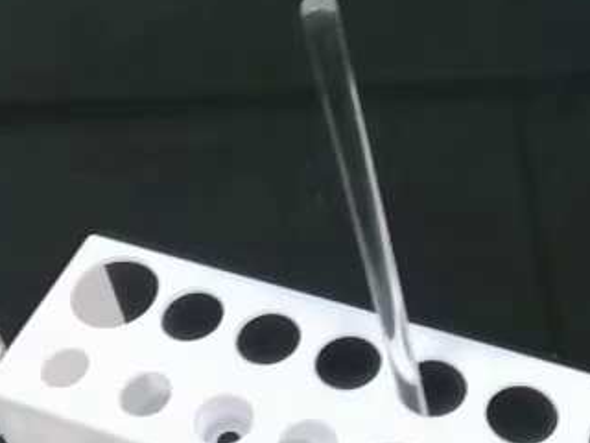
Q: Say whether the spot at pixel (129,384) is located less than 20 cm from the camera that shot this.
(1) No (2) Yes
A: (1)
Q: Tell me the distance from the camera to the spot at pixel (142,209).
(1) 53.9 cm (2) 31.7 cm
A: (1)
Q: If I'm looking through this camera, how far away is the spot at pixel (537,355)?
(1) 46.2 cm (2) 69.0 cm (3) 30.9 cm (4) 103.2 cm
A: (1)
